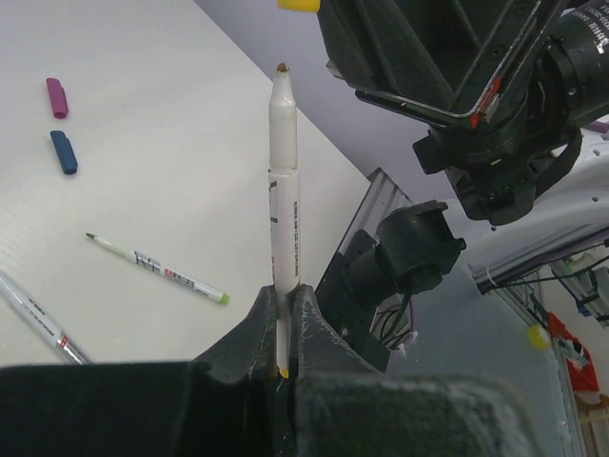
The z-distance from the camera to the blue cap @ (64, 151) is 33 cm.
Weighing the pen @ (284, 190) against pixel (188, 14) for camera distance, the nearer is the pen @ (284, 190).
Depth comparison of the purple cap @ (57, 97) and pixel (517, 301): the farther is pixel (517, 301).
